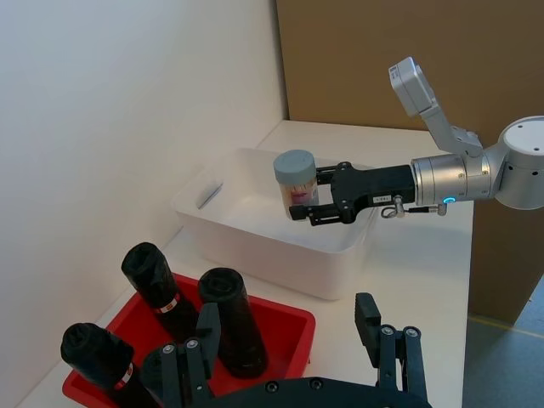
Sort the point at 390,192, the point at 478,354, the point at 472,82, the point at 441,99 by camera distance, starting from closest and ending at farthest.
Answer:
the point at 390,192 < the point at 472,82 < the point at 441,99 < the point at 478,354

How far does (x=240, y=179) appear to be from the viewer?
66.0 centimetres

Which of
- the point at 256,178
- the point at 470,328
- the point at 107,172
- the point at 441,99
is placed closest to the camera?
the point at 107,172

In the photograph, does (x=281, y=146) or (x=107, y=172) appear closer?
(x=107, y=172)

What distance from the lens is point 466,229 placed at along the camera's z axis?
560mm

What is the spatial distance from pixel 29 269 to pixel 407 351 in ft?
1.45

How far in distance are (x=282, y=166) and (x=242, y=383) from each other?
0.27 meters

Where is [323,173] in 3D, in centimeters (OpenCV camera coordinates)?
(6.6, -3.3, 44.2)

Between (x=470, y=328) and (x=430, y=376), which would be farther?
(x=470, y=328)

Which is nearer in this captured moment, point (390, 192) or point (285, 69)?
point (390, 192)

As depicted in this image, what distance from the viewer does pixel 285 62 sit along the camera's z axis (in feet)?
2.96

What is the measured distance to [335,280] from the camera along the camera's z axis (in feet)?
1.44

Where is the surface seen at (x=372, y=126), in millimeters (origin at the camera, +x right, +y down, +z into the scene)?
(264, -194, 889)

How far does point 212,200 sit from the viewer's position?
61.9 centimetres

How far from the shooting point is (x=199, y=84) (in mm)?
640

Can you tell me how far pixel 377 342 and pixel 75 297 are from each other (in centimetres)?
46.3

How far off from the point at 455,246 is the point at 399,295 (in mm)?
139

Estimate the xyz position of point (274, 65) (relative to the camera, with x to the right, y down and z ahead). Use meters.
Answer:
(0.004, -0.363, 0.909)

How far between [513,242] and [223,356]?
878mm

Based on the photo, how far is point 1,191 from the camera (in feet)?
1.20

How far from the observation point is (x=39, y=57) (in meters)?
0.38

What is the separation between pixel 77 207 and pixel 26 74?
6.76 inches
